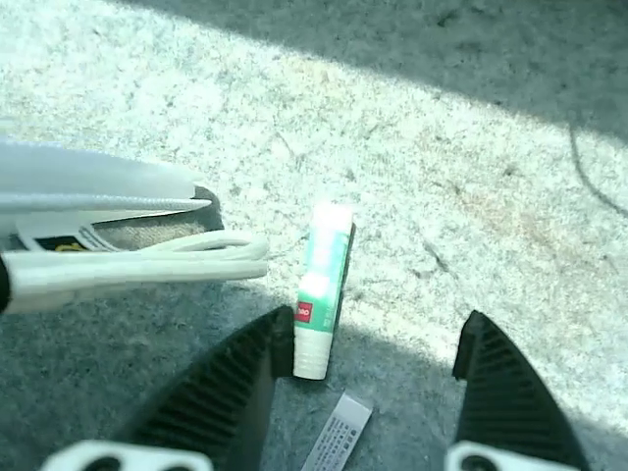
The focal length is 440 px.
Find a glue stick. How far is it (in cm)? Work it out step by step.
Position in the image: (332, 221)
Opposite edges: (304, 378), (335, 204)
Apparent size = sqrt((335 - 304)**2 + (378 - 204)**2) = 177 px
Actual size ~ 8.7 cm
Depth = focal length * actual size / apparent size = 440 * 8.7 / 177 = 21.6 cm
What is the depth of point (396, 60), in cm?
24.9
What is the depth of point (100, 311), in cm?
23.7
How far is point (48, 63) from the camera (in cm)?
27.8
